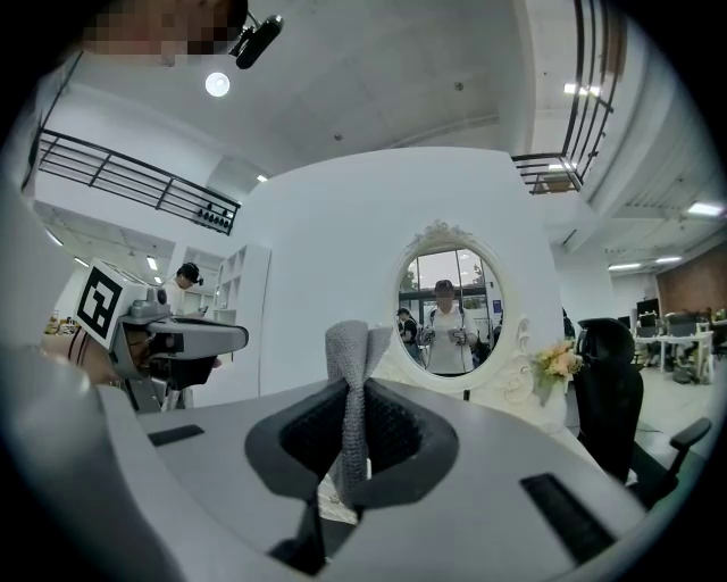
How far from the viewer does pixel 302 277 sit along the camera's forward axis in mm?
1162

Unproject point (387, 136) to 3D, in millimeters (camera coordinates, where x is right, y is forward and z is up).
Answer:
(660, 3383, 3897)

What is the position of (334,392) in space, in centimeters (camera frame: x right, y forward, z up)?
(-1.5, 8.8, -5.6)

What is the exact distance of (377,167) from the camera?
1.030 meters

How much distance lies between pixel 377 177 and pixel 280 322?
48.40 inches

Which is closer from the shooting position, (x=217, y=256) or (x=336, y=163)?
(x=336, y=163)

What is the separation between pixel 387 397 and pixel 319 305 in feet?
3.204

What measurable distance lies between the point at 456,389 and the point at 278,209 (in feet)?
6.961

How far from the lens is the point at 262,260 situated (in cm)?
144.1

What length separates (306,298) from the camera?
3.595ft

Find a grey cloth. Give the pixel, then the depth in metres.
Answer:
[352,340], 0.110 metres

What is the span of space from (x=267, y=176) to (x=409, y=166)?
4.734 metres

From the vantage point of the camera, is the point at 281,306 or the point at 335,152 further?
the point at 335,152

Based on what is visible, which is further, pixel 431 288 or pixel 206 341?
pixel 431 288

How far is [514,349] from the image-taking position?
471mm

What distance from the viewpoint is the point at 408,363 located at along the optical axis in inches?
26.35

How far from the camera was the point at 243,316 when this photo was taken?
1.258m

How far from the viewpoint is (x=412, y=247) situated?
0.760 m
